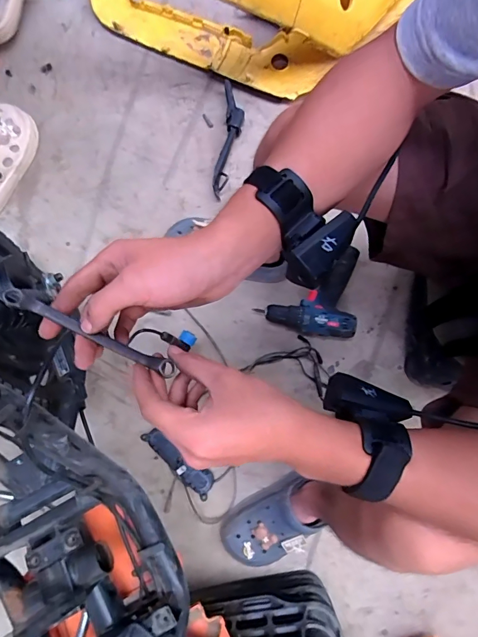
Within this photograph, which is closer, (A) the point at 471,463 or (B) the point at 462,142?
(A) the point at 471,463

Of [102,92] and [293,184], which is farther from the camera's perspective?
[102,92]

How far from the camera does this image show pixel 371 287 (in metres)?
0.811

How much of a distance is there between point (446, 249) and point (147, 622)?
0.554 meters

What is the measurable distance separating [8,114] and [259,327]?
0.720m

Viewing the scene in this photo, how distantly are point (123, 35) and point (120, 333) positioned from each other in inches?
37.30

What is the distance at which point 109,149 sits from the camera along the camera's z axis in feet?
2.913

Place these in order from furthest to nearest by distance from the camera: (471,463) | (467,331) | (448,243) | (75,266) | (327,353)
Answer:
(75,266) → (327,353) → (467,331) → (448,243) → (471,463)

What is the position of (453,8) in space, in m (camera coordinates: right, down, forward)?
(0.143, -0.207, 0.258)

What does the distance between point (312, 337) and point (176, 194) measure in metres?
0.438

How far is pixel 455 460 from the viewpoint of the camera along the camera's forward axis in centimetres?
27.9

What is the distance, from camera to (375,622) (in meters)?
0.703

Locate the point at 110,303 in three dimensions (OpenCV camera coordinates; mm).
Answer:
(-90, -10, 271)

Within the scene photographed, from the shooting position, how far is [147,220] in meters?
0.855

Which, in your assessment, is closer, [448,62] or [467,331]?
[448,62]

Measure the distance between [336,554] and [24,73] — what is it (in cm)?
128.1

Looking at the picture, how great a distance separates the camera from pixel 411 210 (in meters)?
0.409

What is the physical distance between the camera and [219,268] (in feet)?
0.944

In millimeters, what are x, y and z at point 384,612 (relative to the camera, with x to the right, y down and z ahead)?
(265, 537, 707)

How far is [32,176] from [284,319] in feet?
2.151

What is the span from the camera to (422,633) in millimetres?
690

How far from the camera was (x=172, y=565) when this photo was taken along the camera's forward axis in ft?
1.606

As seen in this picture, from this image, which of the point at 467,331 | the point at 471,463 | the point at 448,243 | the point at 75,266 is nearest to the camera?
the point at 471,463
